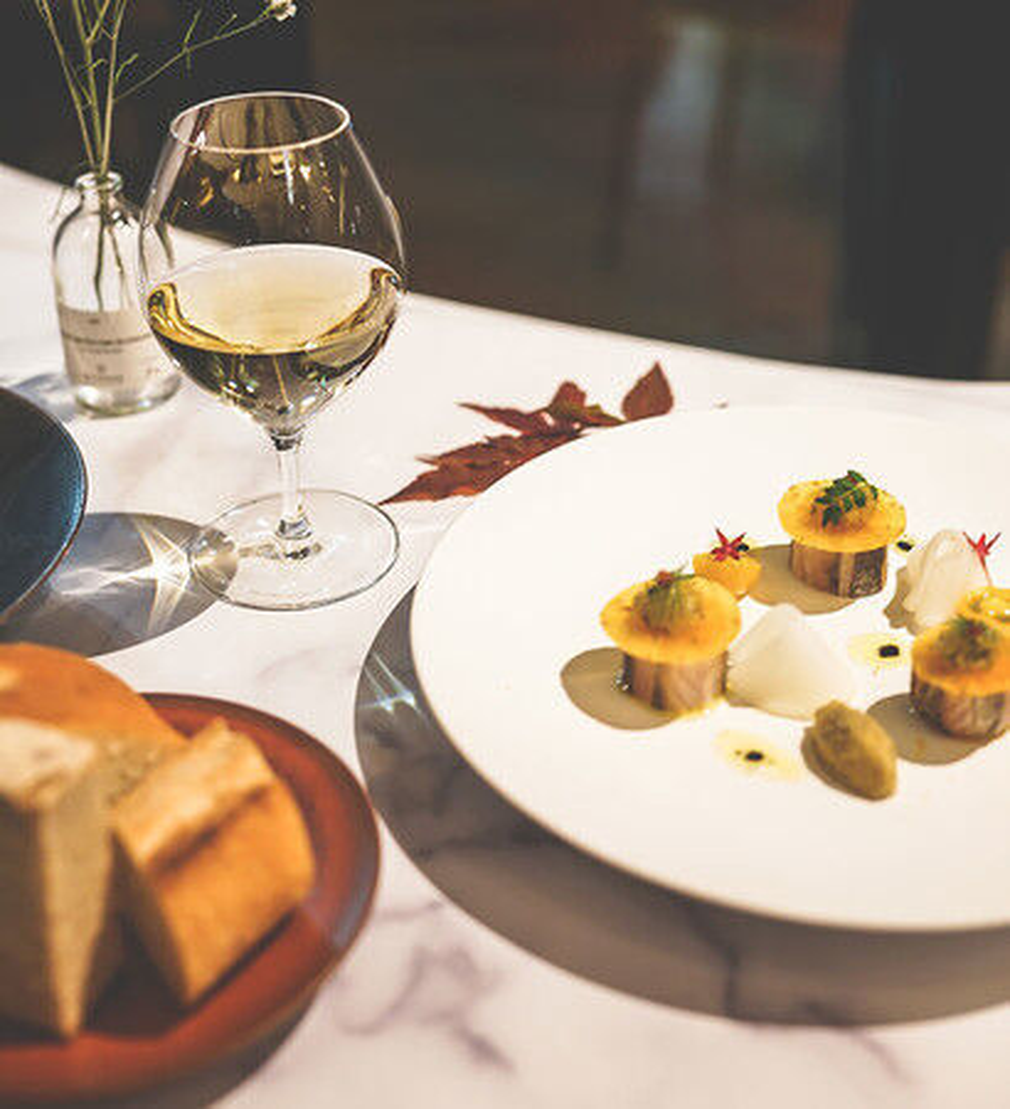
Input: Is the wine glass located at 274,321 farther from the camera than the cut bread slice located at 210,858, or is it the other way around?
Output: wine glass
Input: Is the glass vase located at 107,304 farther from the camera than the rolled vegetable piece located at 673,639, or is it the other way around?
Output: glass vase
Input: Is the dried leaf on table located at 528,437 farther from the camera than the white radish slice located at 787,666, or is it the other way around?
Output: dried leaf on table
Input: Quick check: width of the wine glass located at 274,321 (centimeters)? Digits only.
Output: 8.3
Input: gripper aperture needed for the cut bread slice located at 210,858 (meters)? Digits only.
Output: 0.051
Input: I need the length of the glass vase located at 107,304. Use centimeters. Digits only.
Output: 9.7
